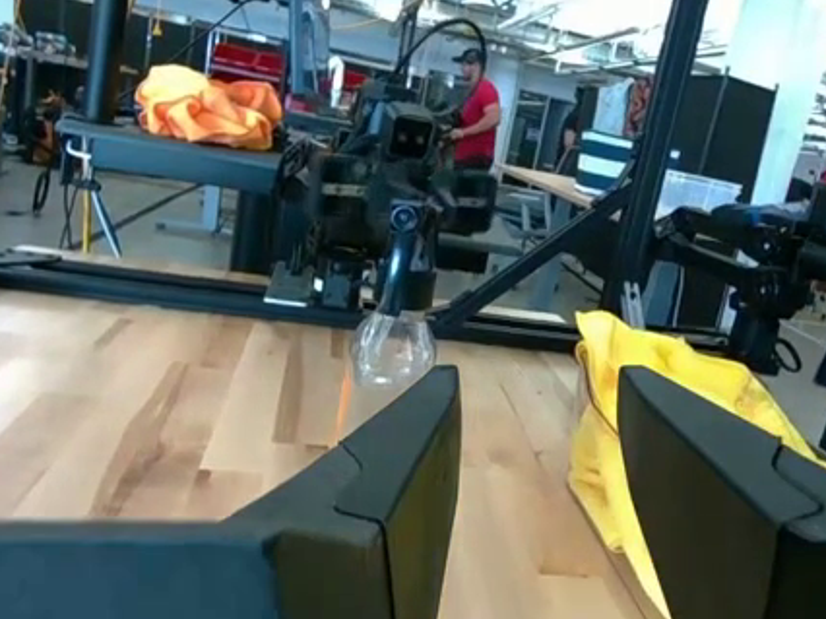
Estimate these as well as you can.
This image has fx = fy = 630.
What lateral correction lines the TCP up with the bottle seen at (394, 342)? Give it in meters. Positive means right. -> -0.056
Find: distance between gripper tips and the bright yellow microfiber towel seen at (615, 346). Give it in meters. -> 0.405
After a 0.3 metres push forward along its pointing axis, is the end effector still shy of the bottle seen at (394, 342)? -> No.
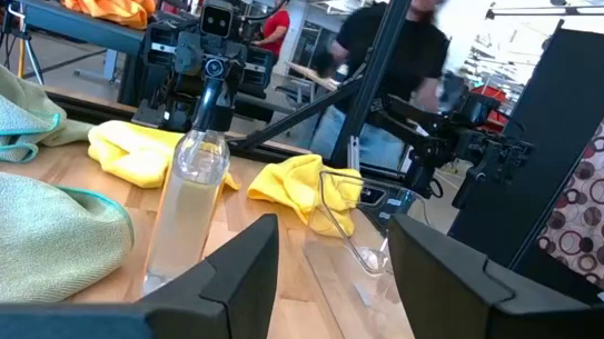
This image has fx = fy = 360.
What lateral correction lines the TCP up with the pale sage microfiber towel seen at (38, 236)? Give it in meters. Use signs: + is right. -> -0.242
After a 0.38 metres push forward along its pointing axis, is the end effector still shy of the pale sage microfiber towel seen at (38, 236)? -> No.
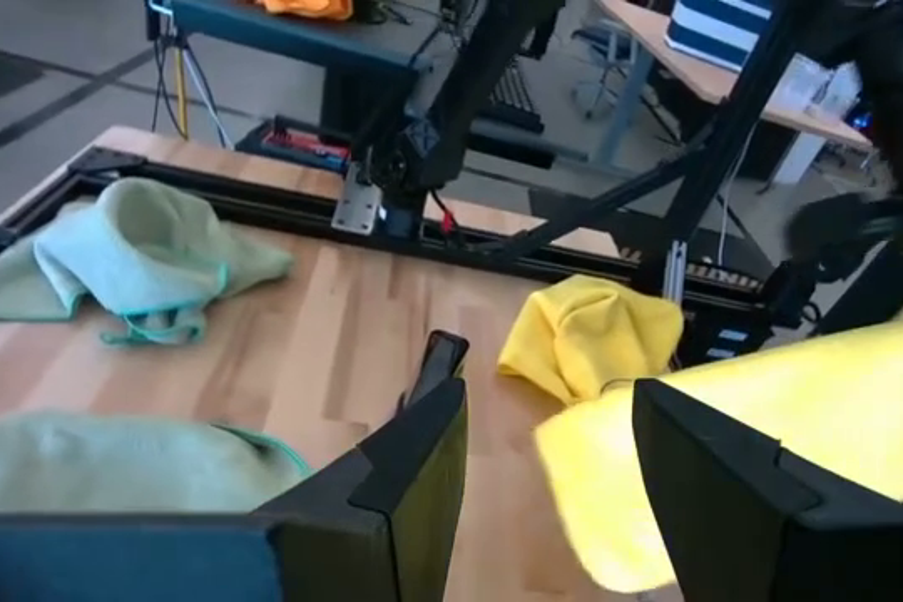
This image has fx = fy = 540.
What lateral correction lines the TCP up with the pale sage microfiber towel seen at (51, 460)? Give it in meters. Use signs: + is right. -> -0.303
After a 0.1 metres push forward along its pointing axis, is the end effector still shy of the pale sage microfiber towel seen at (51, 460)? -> Yes.
